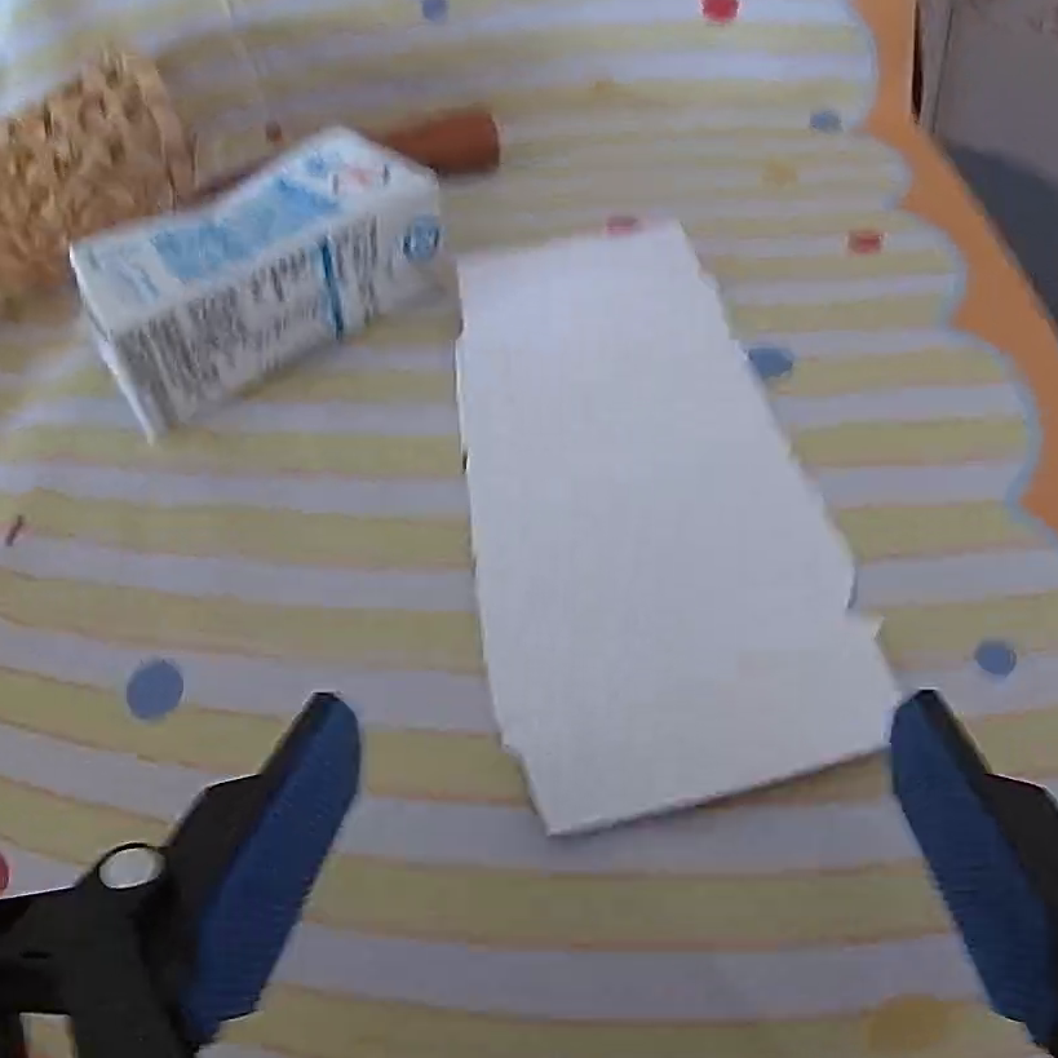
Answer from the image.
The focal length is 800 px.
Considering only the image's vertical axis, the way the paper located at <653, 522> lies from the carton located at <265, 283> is down.
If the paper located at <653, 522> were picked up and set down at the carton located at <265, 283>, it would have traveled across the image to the left.
